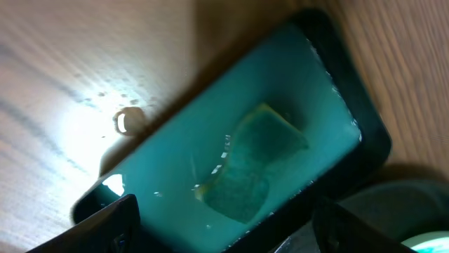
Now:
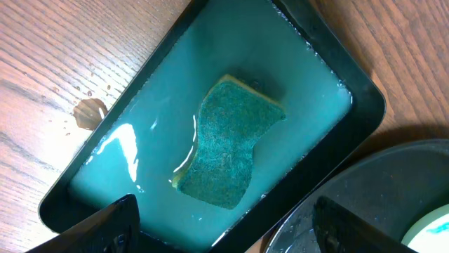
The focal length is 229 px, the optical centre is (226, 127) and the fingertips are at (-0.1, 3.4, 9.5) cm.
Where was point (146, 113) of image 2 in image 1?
[187, 127]
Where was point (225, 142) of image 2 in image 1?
[254, 163]
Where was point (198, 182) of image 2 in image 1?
[222, 197]
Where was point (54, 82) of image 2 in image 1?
[102, 88]
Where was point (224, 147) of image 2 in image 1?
[253, 168]
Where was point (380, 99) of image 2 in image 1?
[387, 139]
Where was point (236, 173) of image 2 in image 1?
[256, 192]
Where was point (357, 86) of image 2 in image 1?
[368, 127]
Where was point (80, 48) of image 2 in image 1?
[135, 60]
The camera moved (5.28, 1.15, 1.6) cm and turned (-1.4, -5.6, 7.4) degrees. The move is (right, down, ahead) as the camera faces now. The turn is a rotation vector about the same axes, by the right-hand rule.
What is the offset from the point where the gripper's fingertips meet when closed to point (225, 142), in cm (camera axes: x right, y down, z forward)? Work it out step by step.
Same point in image 1: (254, 163)
Lens distortion: small
Corrected for the turn = (254, 163) rotated by (1.4, 5.6, -7.4) degrees = (281, 152)
Parallax in x = 281 - 225 = 56 px
Pixels from centre = 281 - 226 = 55 px
Depth = (focal length * move right - pixels from centre * move ahead) / parallax = (229 * 5.28 - 55 * 1.6) / 56 = (1209.12 - 88) / 56 = 1121.12 / 56 = 20.0 cm
Right of the camera = (x - centre x) * depth / focal length = (225 - 226) * 20.0 / 229 = -0.1 cm
Down from the camera = (y - centre y) * depth / focal length = (142 - 127) * 20.0 / 229 = 1.3 cm
Offset = (right, down, depth) - fingertips = (-0.1, 1.3, 20.0) - (-0.1, 3.4, 9.5) = (0.0, -2.1, 10.5) cm
If I closed now, would that point be between the fingertips? no
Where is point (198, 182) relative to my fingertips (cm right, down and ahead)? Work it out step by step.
Same point in image 1: (222, 197)
Lens distortion: small
Corrected for the turn = (222, 197) rotated by (1.4, 5.6, -7.4) degrees = (253, 190)
Parallax in x = 253 - 198 = 55 px
Pixels from centre = 253 - 226 = 27 px
Depth = (focal length * move right - pixels from centre * move ahead) / parallax = (229 * 5.28 - 27 * 1.6) / 55 = (1209.12 - 43.2) / 55 = 1165.92 / 55 = 21.2 cm
Right of the camera = (x - centre x) * depth / focal length = (198 - 226) * 21.2 / 229 = -2.6 cm
Down from the camera = (y - centre y) * depth / focal length = (182 - 127) * 21.2 / 229 = 5.1 cm
Offset = (right, down, depth) - fingertips = (-2.6, 5.1, 21.2) - (-0.1, 3.4, 9.5) = (-2.5, 1.7, 11.7) cm
If I closed now, would that point be between the fingertips? no
